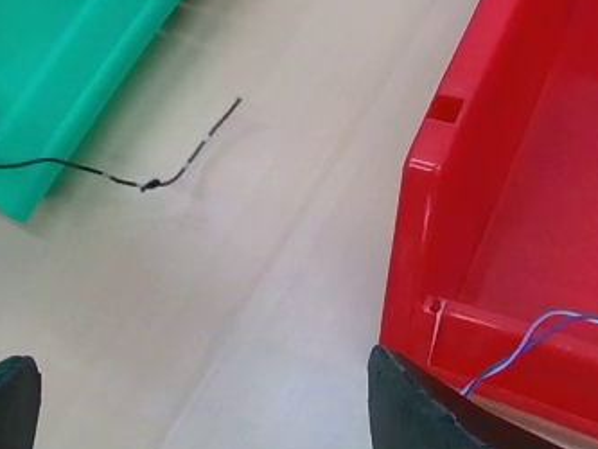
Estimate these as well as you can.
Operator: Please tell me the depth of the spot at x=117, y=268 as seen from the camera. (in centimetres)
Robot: approx. 27.5 centimetres
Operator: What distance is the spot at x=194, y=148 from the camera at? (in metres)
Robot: approx. 0.288 metres
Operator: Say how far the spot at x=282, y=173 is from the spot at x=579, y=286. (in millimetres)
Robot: approx. 110 millimetres
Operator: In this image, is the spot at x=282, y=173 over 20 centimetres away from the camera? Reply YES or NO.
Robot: YES
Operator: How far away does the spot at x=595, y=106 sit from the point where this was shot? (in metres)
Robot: approx. 0.251 metres
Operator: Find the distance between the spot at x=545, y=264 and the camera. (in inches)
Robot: approx. 9.2 inches
